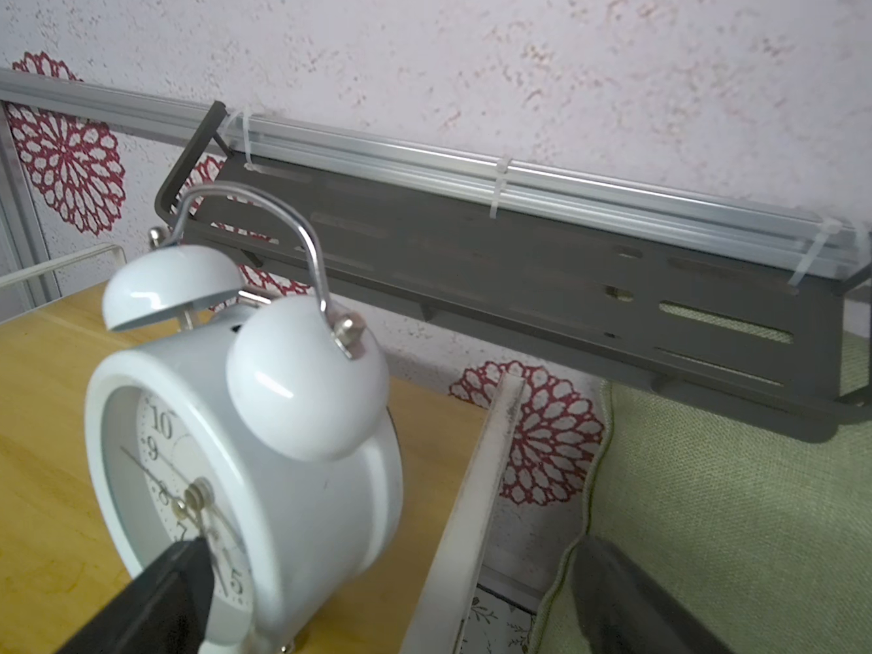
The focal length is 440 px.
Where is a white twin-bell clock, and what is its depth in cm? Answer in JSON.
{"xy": [245, 477], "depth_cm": 8.7}
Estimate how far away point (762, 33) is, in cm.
27.4
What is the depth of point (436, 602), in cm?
12.5
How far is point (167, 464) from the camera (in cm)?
12.0
